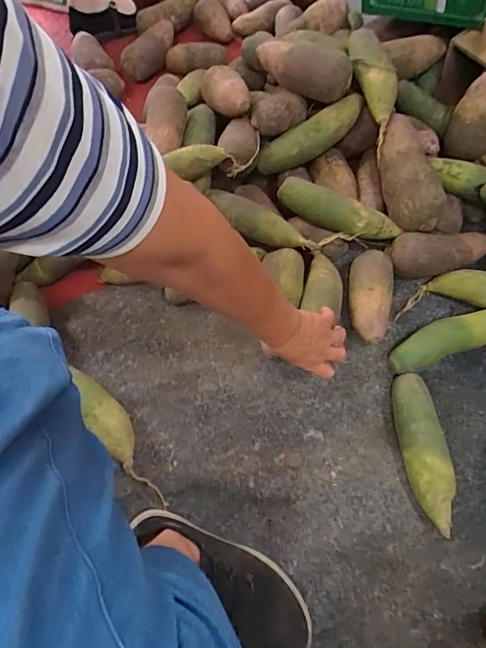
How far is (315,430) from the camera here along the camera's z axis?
602 millimetres

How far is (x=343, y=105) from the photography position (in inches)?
28.07

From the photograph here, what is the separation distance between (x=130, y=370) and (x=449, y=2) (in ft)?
2.688

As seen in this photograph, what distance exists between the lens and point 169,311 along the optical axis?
70.9cm

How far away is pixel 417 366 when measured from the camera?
59.7 cm

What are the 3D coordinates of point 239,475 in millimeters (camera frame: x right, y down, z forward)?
(-4, 208, 576)

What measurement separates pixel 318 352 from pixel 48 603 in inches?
16.34

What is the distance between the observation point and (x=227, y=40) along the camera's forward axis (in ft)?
3.356

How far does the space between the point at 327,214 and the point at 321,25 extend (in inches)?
15.66

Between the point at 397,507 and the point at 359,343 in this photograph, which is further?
the point at 359,343

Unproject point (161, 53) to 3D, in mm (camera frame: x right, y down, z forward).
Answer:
(-192, -641, 994)

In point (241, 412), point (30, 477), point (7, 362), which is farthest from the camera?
point (241, 412)

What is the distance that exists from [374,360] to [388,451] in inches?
5.43

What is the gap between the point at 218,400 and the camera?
0.635 meters

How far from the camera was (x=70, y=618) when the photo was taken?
0.541 ft

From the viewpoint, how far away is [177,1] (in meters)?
1.041

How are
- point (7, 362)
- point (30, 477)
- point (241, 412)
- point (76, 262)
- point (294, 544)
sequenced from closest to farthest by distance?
1. point (30, 477)
2. point (7, 362)
3. point (294, 544)
4. point (241, 412)
5. point (76, 262)

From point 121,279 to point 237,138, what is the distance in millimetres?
303

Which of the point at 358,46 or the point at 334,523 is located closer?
the point at 334,523

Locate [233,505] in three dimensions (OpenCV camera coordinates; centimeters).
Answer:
(-1.2, 24.4, 56.3)

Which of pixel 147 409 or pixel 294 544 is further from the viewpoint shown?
pixel 147 409

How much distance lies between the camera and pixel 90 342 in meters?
0.695

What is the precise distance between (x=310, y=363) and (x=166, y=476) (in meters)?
0.258
